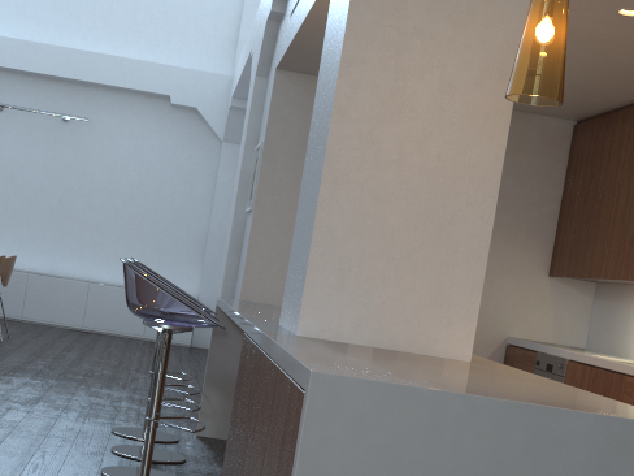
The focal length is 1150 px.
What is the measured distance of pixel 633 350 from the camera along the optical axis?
778cm

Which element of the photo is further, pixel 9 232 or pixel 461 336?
pixel 9 232

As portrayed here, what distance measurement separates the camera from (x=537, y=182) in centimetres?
861

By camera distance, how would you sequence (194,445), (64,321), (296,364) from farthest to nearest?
(64,321)
(194,445)
(296,364)

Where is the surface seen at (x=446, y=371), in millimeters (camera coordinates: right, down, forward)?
(357, 368, 3184)

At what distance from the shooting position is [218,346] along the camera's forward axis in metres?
6.96

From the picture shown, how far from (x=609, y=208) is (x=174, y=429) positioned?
3.17 m

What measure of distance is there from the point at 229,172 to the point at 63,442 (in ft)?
27.8

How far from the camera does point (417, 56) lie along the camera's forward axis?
390 centimetres

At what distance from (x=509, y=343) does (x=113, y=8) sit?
7.93m

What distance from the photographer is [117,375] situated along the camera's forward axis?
9575 mm

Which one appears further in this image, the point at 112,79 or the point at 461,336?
the point at 112,79

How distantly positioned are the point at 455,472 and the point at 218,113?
1197 cm

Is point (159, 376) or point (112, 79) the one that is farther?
point (112, 79)

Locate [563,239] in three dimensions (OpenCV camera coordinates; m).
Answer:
(1.77, 0.02, 8.43)

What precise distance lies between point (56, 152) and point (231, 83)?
2331 millimetres

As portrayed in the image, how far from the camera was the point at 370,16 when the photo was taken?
388 cm

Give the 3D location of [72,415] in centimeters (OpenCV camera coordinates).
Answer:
(-150, 108, 694)

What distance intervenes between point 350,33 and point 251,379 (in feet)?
3.91

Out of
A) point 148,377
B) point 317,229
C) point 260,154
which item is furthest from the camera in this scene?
point 148,377

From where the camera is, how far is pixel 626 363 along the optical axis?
6570 millimetres

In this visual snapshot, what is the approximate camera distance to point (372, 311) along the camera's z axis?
3.86 meters

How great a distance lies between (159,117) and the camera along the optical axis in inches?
567
